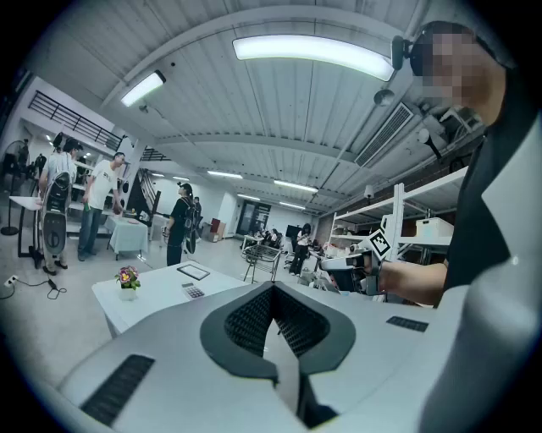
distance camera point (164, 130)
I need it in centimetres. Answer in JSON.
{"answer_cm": 231.7}
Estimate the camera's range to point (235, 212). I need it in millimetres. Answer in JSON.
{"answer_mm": 5055}
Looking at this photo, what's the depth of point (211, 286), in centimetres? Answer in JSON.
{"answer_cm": 73.8}
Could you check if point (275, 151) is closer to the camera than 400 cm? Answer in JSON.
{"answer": true}
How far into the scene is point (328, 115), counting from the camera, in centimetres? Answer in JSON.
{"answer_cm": 141.8}
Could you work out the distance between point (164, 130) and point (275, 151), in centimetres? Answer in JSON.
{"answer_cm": 294.1}
